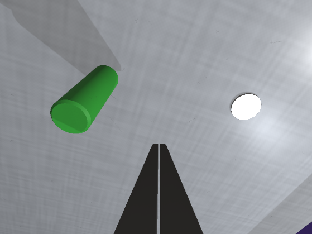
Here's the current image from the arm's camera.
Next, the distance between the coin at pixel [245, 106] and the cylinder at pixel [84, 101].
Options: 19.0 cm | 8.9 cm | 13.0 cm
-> 13.0 cm
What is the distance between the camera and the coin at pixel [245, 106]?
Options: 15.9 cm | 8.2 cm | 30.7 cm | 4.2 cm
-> 15.9 cm
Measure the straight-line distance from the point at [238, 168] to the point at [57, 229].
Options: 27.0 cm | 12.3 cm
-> 27.0 cm
